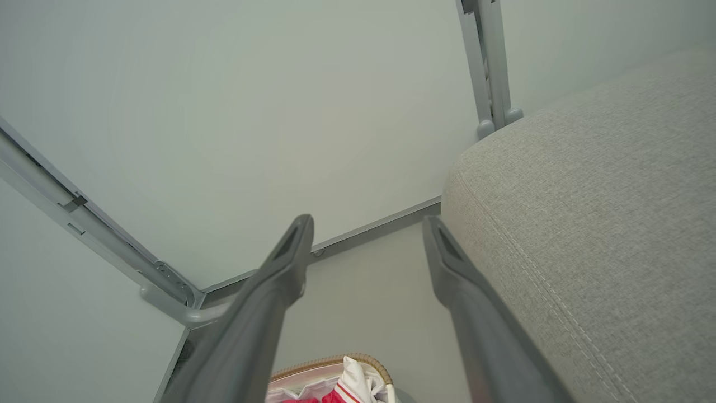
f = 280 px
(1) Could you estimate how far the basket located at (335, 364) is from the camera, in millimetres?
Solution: 435mm
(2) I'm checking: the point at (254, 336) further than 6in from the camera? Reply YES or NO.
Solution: NO
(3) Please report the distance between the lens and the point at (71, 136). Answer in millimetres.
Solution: 572mm
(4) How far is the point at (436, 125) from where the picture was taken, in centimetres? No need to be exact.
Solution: 64cm
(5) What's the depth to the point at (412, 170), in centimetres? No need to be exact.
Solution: 70cm
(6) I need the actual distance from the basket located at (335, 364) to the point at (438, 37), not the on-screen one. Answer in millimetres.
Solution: 632mm
